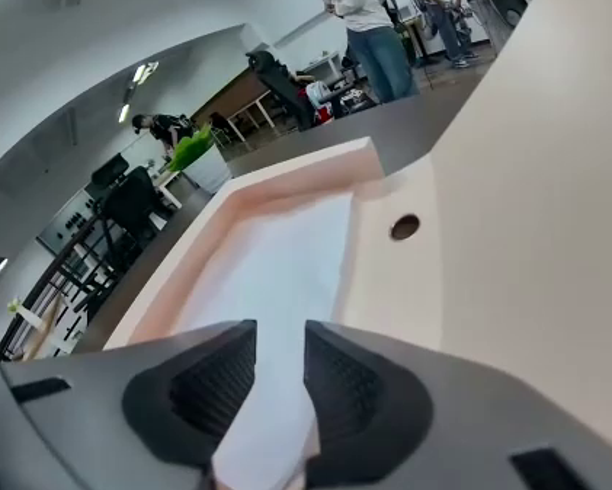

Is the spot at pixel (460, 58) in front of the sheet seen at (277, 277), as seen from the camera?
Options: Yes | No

No

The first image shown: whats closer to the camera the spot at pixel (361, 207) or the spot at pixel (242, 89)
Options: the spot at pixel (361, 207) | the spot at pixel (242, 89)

the spot at pixel (361, 207)

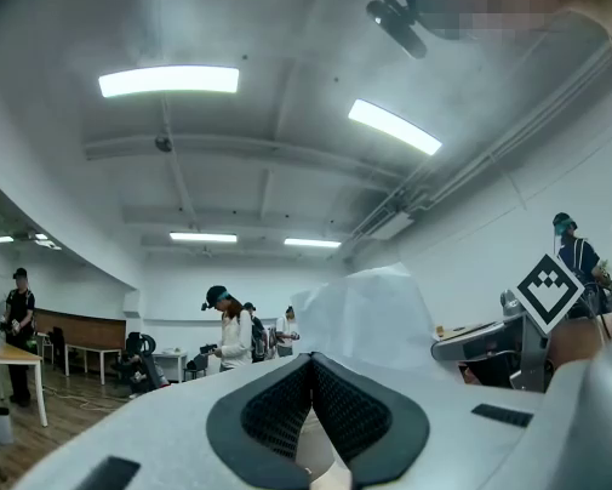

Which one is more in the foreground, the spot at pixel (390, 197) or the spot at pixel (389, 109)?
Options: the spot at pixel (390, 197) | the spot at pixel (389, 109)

the spot at pixel (389, 109)

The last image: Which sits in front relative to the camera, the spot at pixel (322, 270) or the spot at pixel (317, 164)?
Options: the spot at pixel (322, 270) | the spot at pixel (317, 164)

the spot at pixel (317, 164)

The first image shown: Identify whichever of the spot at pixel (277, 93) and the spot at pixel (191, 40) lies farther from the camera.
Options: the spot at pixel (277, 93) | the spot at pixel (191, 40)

the spot at pixel (191, 40)

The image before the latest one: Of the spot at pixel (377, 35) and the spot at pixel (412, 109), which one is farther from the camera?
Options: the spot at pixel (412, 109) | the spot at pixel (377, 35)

the spot at pixel (377, 35)

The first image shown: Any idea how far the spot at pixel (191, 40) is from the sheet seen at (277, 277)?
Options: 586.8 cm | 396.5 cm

396.5 cm

